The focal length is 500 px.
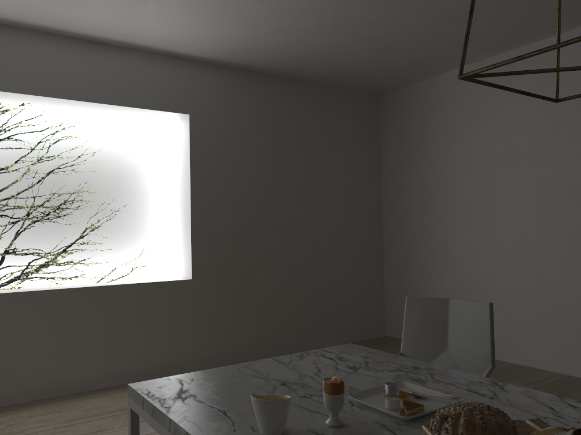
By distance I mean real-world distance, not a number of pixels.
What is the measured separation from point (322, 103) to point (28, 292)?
9.33ft

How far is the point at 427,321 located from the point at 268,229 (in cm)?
228

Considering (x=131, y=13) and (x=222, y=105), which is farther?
(x=222, y=105)

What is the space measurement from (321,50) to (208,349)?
2422 millimetres

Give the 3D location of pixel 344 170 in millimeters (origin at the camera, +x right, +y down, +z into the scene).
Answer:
(506, -443, 4702)

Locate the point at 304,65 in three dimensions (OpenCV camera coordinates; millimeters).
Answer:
(117, -1228, 4071)

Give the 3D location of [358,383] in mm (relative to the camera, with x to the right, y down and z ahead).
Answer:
(196, 479, 1453)

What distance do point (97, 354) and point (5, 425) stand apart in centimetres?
73

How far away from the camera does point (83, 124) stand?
3.80 metres

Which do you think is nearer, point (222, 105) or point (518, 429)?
point (518, 429)

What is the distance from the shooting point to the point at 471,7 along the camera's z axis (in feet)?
2.70

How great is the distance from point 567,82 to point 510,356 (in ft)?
6.67

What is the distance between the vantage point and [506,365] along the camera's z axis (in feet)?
12.3

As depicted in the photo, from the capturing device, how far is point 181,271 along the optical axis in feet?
13.1

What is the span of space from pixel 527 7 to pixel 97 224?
10.8 feet

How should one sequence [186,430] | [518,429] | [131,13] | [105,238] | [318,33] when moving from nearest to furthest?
[518,429]
[186,430]
[131,13]
[318,33]
[105,238]

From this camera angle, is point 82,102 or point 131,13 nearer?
point 131,13

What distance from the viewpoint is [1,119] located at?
11.5 feet

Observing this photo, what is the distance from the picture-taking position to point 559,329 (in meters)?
3.52

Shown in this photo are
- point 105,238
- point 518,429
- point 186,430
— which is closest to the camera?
point 518,429

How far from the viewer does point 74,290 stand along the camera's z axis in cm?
334

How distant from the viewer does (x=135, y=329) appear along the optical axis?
3554 millimetres

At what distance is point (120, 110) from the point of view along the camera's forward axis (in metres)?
3.67
